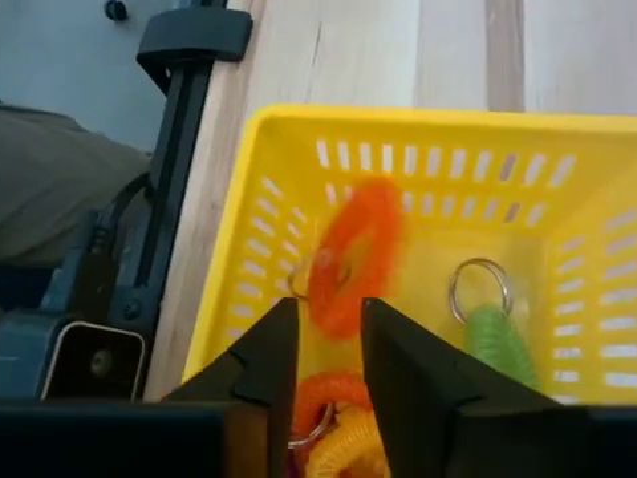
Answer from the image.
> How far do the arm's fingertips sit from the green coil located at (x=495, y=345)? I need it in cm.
5.8 centimeters
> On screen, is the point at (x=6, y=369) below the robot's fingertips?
yes
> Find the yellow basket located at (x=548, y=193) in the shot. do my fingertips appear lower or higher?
lower
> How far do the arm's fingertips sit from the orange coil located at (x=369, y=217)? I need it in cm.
5.5 centimeters
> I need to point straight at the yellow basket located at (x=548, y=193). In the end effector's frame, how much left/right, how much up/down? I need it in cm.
right by 6.9 centimeters, up by 2.3 centimeters
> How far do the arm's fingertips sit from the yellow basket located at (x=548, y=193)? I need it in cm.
8.0 centimeters
